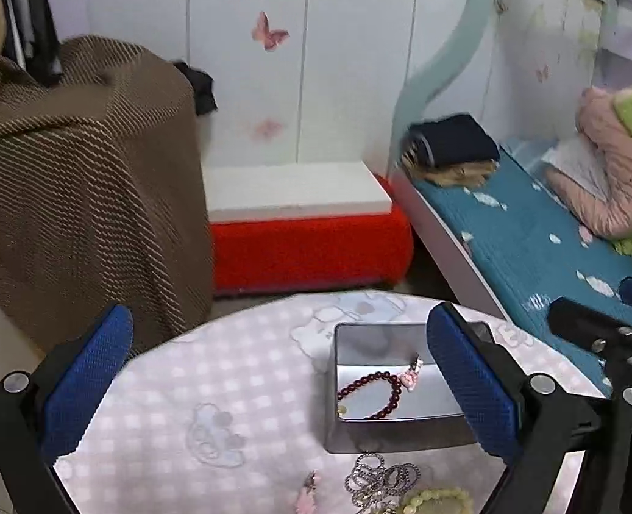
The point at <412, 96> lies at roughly 51 in from the camera.
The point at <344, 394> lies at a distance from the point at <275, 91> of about 44 in.
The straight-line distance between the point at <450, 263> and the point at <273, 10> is 39 in.
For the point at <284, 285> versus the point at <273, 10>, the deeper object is the point at <284, 285>.
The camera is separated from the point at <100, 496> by 9 in.
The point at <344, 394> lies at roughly 13 in from the camera.
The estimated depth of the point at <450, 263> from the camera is 42 in.
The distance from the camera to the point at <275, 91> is 47 in.
